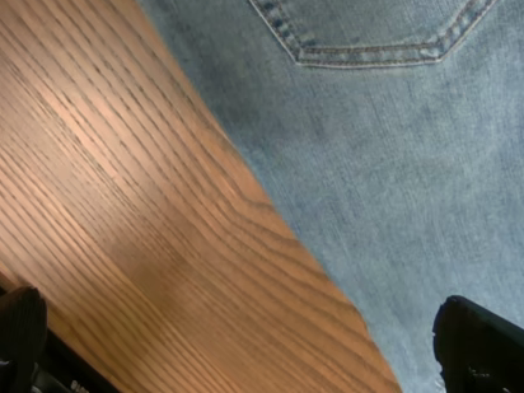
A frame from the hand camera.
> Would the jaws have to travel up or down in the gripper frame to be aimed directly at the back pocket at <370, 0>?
up
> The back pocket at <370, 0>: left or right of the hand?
right
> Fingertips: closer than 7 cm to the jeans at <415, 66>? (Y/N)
N
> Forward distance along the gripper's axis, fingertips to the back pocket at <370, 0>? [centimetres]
13.1 cm
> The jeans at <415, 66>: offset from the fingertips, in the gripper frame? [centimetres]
8.4 cm right, 2.7 cm up and 13.0 cm forward
